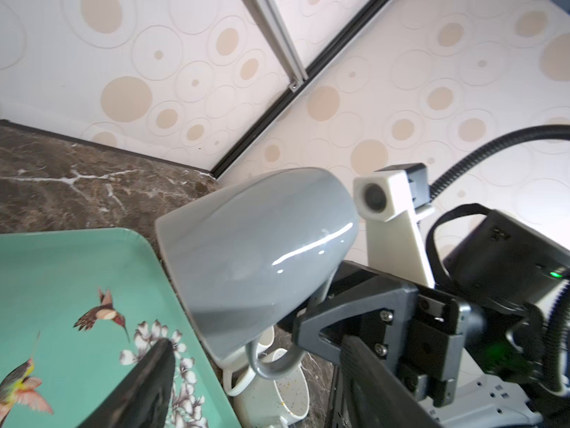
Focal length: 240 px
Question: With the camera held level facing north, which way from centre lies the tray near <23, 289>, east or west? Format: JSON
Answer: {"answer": "west"}

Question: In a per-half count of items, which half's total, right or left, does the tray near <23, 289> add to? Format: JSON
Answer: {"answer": "left"}

